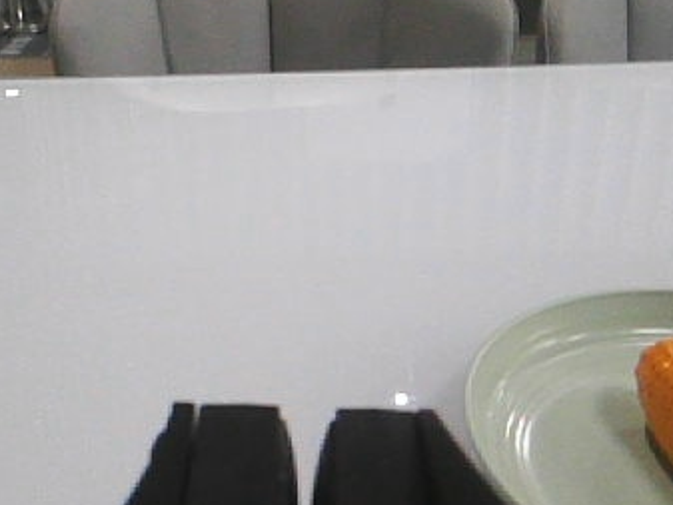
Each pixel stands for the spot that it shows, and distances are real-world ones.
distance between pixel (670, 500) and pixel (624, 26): 859 millimeters
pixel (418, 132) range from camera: 721 millimeters
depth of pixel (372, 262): 539 millimeters
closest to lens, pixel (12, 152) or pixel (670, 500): Pixel (670, 500)
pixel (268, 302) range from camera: 500 millimeters
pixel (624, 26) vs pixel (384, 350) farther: Pixel (624, 26)
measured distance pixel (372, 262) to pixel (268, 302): 71 millimeters
